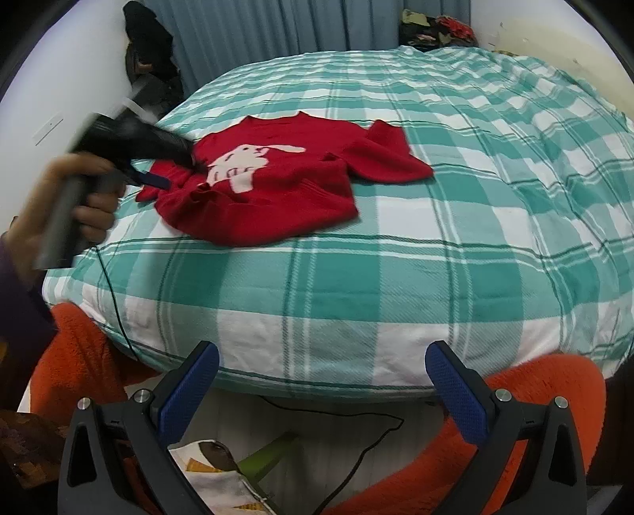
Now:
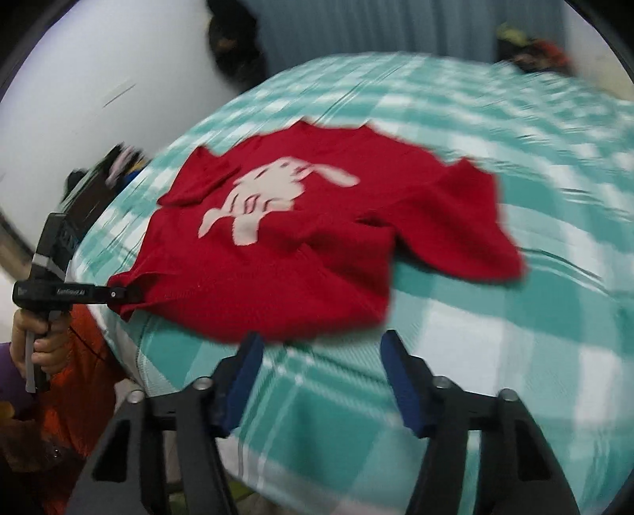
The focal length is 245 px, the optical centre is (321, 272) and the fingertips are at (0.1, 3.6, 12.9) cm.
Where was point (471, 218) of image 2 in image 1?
[392, 152]
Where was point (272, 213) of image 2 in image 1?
[258, 169]
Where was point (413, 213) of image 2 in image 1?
[353, 155]
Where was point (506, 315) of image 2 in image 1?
[429, 196]
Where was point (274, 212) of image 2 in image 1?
[260, 169]
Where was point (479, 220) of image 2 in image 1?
[398, 153]
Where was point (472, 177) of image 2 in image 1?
[388, 131]
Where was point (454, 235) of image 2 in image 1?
[383, 161]
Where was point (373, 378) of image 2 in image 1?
[362, 237]
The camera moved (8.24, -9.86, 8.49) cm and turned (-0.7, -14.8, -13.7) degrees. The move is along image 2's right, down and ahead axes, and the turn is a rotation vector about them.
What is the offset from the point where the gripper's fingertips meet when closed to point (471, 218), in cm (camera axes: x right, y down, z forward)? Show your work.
In image 1: (392, 152)
Lens distortion: too large to triangulate
Depth ≈ 19.9 cm
Right of the camera ≈ 14.5 cm
Down from the camera ≈ -5.2 cm
Offset = (right, down, depth) - fingertips = (14.5, -5.2, 19.9) - (0.1, 3.6, 12.9) = (14.4, -8.8, 7.0) cm
If I closed now, would that point be between the fingertips? no
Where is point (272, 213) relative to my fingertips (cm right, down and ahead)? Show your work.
In image 1: (258, 169)
Lens distortion: small
Without the rotation = (258, 169) rotated by (0.7, 14.8, 13.7) degrees = (348, 163)
Disparity in x = 348 - 272 = 76 px
Pixels from centre = 348 - 321 = 27 px
Depth = (focal length · move right - pixels from centre · move ahead) / disparity = (245 · 8.24 - 27 · 8.49) / 76 = (2018.8 - 229.23) / 76 = 1789.57 / 76 = 23.5 cm
Right of the camera ≈ -4.9 cm
Down from the camera ≈ -5.9 cm
Offset = (right, down, depth) - fingertips = (-4.9, -5.9, 23.5) - (0.1, 3.6, 12.9) = (-5.0, -9.5, 10.6) cm
If I closed now, would that point be between the fingertips? no
